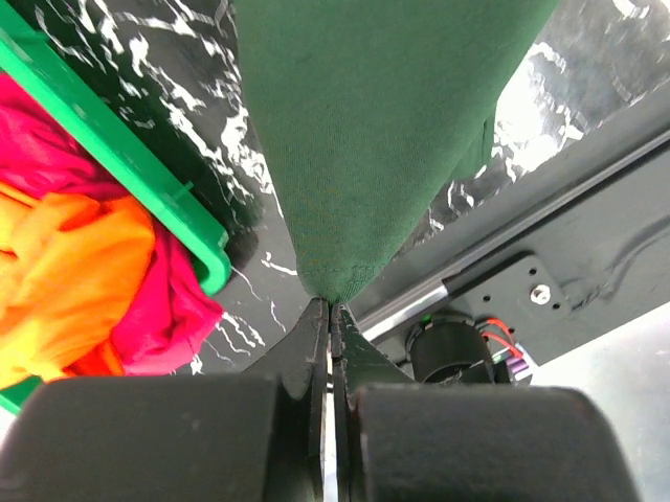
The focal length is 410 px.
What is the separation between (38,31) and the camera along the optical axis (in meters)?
0.259

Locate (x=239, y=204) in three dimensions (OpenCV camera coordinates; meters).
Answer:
(-0.074, -0.038, 0.311)

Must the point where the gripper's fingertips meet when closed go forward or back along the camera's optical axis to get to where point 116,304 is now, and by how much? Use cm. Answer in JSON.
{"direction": "forward", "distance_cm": 9.8}

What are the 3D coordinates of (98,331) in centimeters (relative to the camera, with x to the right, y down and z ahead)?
(-14.0, 4.5, 23.9)

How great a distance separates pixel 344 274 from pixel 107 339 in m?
0.181

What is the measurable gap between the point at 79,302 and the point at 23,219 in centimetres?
7.6

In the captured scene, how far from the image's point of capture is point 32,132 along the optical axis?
253mm

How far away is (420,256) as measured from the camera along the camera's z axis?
0.323 m

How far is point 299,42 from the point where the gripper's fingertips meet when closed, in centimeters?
10.7

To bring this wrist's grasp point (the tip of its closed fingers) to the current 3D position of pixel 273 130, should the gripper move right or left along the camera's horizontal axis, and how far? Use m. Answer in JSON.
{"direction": "left", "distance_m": 0.025}

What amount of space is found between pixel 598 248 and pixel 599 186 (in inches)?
1.91

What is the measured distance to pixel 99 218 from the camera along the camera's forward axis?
0.796 feet

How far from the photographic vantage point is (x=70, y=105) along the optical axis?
229 millimetres

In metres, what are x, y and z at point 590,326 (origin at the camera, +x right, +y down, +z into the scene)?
(0.212, 0.060, 0.337)

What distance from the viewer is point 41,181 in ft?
0.865

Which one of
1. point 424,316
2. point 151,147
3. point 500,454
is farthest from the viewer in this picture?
point 424,316

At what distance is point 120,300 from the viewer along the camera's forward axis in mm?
249

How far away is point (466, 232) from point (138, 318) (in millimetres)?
238

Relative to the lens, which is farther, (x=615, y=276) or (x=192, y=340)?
(x=615, y=276)

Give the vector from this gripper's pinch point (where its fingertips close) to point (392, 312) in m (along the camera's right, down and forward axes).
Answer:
(0.049, 0.029, 0.196)

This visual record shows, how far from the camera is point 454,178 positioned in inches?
11.52

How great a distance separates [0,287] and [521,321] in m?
0.382

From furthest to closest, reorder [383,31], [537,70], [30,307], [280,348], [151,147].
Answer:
[151,147] > [537,70] > [30,307] > [383,31] > [280,348]

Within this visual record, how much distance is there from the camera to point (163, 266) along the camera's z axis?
26.7 centimetres

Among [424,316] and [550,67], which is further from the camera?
[424,316]

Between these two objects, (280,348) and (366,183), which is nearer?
(280,348)

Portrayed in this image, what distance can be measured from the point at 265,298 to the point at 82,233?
150mm
